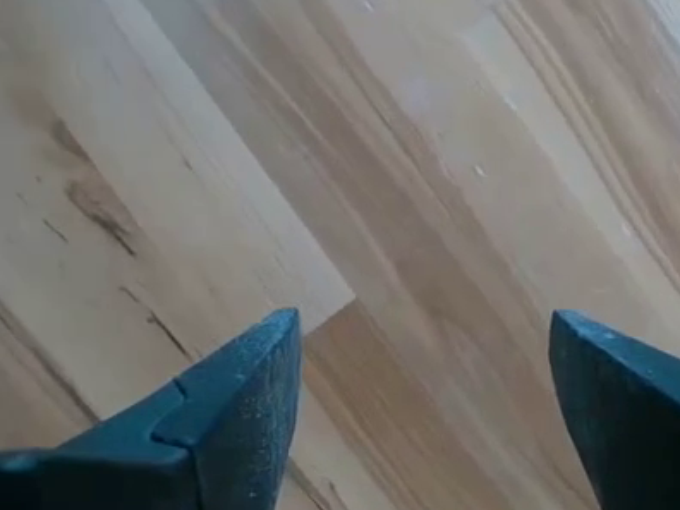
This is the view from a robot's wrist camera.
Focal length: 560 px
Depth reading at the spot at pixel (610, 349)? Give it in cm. 8.3
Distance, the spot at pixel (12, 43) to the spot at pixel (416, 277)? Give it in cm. 15.5
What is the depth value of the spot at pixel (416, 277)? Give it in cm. 19.5
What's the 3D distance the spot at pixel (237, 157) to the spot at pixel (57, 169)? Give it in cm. 5.8
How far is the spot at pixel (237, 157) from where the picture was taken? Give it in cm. 19.1
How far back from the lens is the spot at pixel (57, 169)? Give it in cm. 18.5
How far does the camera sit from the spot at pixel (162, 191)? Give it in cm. 18.8
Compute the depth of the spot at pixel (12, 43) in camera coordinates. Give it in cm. 18.6
